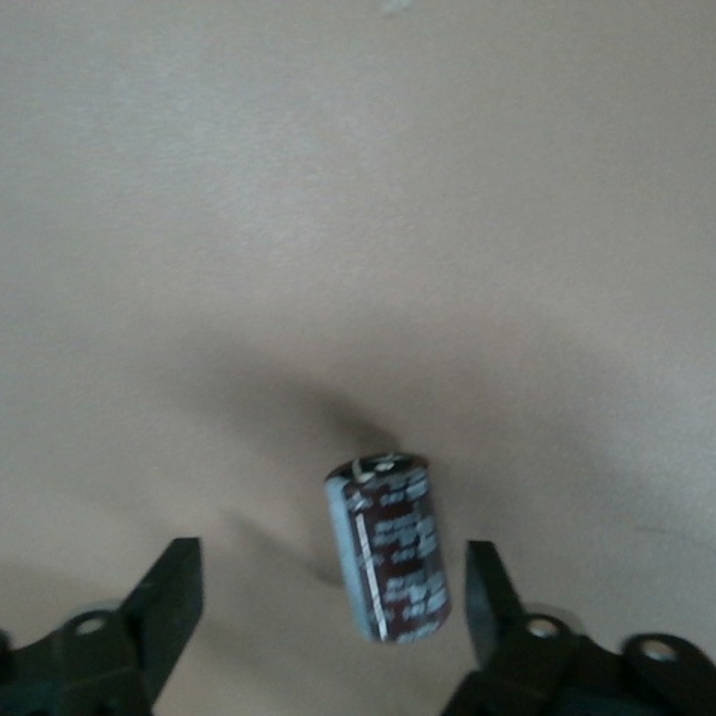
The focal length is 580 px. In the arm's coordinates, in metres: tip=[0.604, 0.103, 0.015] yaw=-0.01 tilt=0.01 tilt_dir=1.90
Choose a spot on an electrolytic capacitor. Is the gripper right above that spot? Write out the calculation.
Electrolytic capacitor: at (388, 548)
Going straight down, the gripper lands at: (337, 551)
Gap right in the picture ≈ 0.016 m
Gap up in the picture ≈ 0.012 m
Picture right, in the arm's axes = (cos(yaw), sin(yaw)) = (cos(-0.01), sin(-0.01)) = (1.000, -0.010)
Picture up, in the arm's axes = (-sin(yaw), cos(yaw)) = (0.010, 1.000)
Move = gap right × picture right + gap up × picture up = 0.016 × (1.000, -0.010) + 0.012 × (0.010, 1.000) = (0.016, 0.012) m
New position = tip + move = (0.604, 0.103) + (0.016, 0.012) = (0.620, 0.115) m
Length of the move = √(0.016² + 0.012²) = 0.02000 m
Lined up (within 0.02 m)? 0.02000 ≥ 0.02, so no
